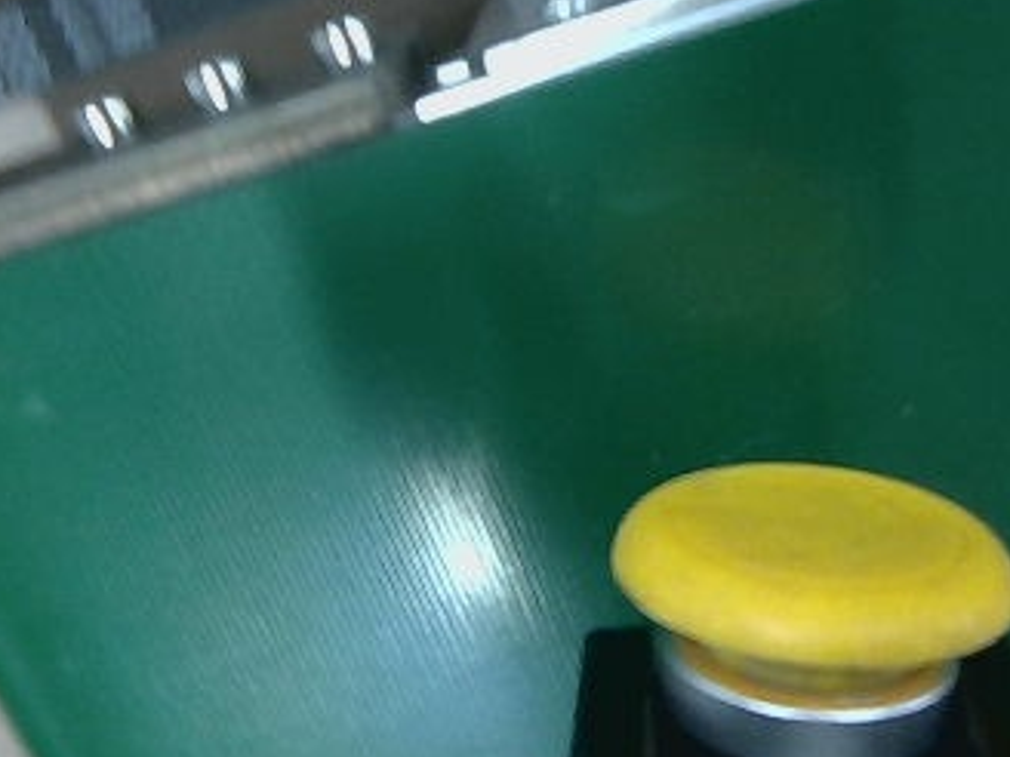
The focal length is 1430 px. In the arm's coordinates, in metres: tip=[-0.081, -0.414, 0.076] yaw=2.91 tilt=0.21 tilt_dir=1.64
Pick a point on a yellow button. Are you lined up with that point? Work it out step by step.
Yellow button: at (811, 573)
Where the gripper would land: (770, 615)
Error right in the picture ≈ 0.001 m
Error up in the picture ≈ 0.028 m
Picture right, in the arm's axes = (cos(yaw), sin(yaw)) = (cos(2.91), sin(2.91)) = (-0.973, 0.230)
Picture up, in the arm's axes = (-sin(yaw), cos(yaw)) = (-0.230, -0.973)
Move = error right × picture right + error up × picture up = 0.001 × (-0.973, 0.230) + 0.028 × (-0.230, -0.973) = (-0.007, -0.027) m
New position = tip + move = (-0.081, -0.414) + (-0.007, -0.027) = (-0.088, -0.441) m
Distance to move = √((-0.007)² + (-0.027)²) = 0.028 m
Lined up (within 0.02 m)? 0.028 ≥ 0.02, so no
